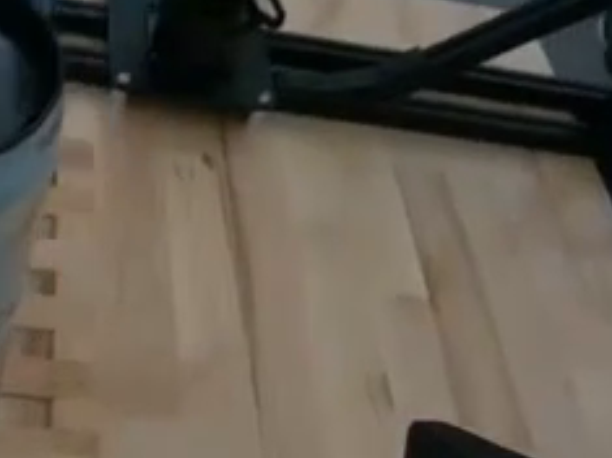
So how far away from us is the spot at pixel [394, 206] in this picture? Reply in plain English. The depth of the spot at pixel [394, 206] is 0.669m.
Where along the depth axis is the spot at pixel [19, 422], counting from the camera? Reply in plain English. In this image, the depth of the spot at pixel [19, 422] is roughly 0.266m.
which of the spot at pixel [170, 274] and the spot at pixel [27, 269] does the camera see from farther away
Reply in plain English. Of the spot at pixel [170, 274] and the spot at pixel [27, 269], the more remote from the camera is the spot at pixel [170, 274].
is the spot at pixel [222, 178] closer than 1.5m to the camera Yes.
Depth to the spot at pixel [170, 92], please. Reply in plain English. The distance between the lens and the spot at pixel [170, 92] is 0.635m.
From the camera, how far is the spot at pixel [542, 290]? Reply in plain English. From where the picture was taken, the spot at pixel [542, 290] is about 0.673m away.
